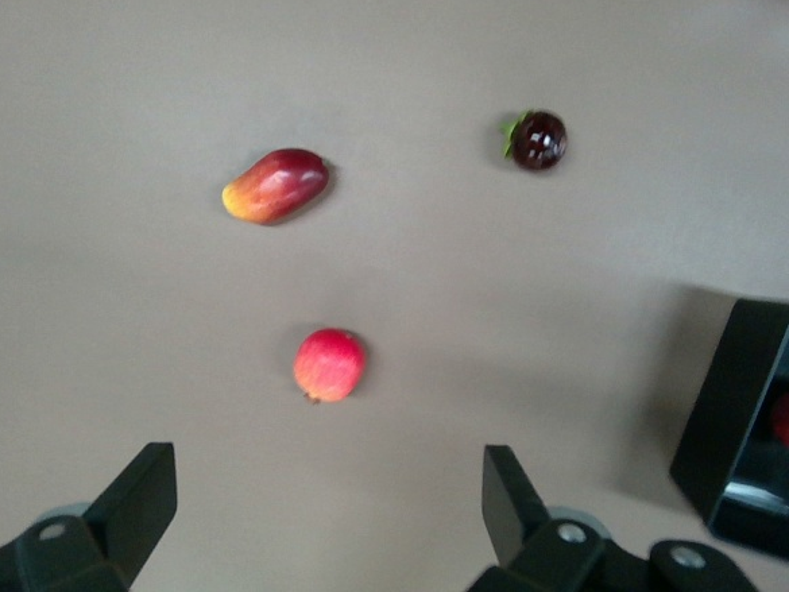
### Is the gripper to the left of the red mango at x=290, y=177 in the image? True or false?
false

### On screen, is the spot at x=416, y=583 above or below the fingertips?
below

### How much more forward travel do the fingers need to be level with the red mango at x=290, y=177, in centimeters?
40.2 centimeters

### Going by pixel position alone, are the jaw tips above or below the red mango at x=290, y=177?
below

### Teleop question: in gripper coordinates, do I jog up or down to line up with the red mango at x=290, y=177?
up

